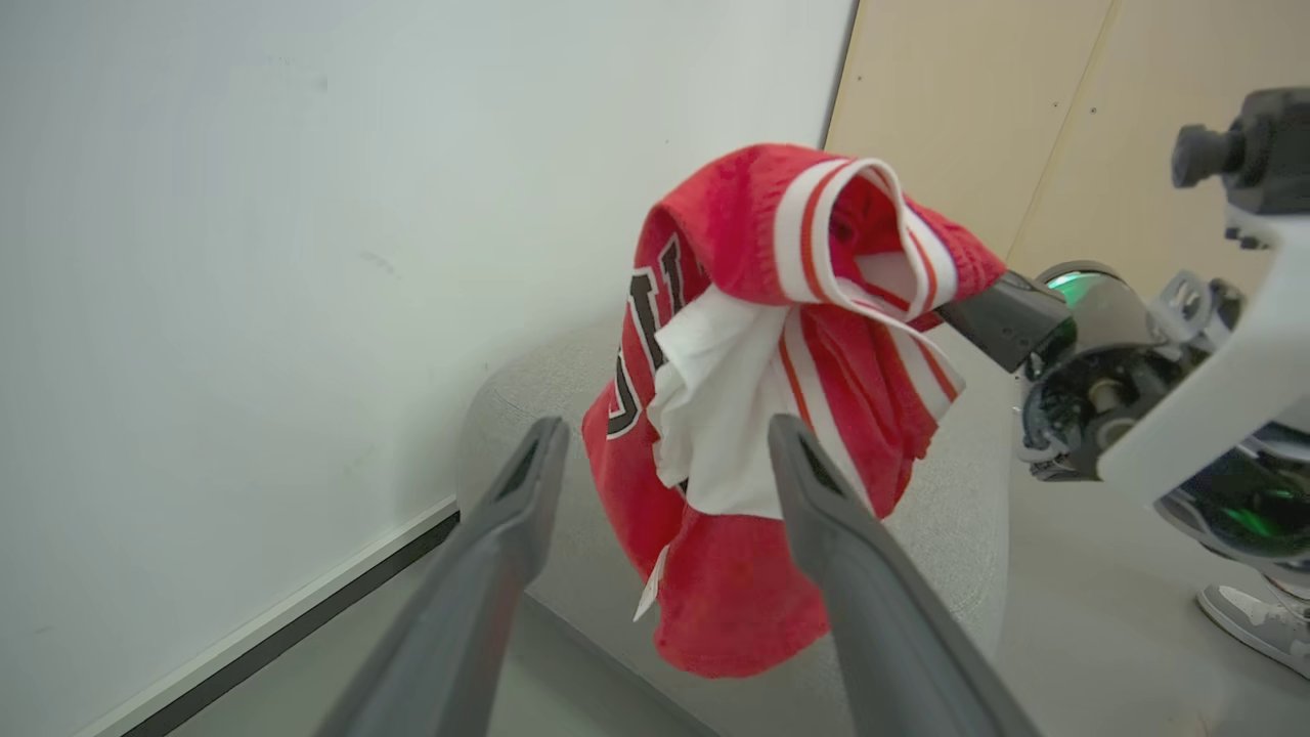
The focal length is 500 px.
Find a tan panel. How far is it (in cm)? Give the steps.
Location: (1023, 102)
Opposite edges: (851, 46), (1059, 130)
Size in pixels = √((1059 - 851)² + (130 - 46)²) = 224 px
Physical size ≈ 53.6 cm
Depth = focal length × physical size / size in pixels = 500 × 53.6 / 224 = 119.6 cm
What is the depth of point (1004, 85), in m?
1.126
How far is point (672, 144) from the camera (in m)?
0.898
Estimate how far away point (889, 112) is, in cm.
130.7
